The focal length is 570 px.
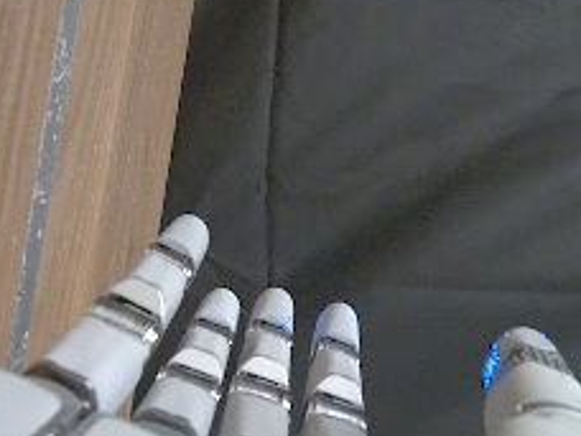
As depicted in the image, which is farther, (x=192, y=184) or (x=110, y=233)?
(x=192, y=184)

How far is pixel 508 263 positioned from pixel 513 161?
98mm

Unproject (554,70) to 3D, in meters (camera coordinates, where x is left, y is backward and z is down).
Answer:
(-0.276, -0.615, -0.138)

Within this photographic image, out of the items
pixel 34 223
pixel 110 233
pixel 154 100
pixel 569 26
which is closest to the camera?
pixel 34 223

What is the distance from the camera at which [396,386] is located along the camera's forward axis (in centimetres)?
55.4

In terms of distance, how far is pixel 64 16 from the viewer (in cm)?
29.2

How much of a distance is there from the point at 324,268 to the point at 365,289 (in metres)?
0.046

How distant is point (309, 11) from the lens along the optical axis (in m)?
0.605

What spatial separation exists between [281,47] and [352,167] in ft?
0.426

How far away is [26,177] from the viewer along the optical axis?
0.263 m

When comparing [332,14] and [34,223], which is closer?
[34,223]

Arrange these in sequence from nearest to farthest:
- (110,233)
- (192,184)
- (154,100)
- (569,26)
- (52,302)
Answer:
(52,302), (110,233), (154,100), (192,184), (569,26)

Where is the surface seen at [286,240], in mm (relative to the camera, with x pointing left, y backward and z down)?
(3, -571, 24)

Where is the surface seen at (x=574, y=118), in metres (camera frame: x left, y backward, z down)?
(-0.298, -0.610, -0.092)

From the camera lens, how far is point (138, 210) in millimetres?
455

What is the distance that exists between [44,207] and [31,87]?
0.052m

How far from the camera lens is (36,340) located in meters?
0.285

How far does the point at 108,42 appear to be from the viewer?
1.171 feet

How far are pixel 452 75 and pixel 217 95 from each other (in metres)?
0.239

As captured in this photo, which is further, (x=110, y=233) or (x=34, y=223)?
(x=110, y=233)

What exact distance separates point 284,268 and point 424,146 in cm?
18.5

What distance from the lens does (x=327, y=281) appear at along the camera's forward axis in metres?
0.567

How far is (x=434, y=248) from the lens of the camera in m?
0.579
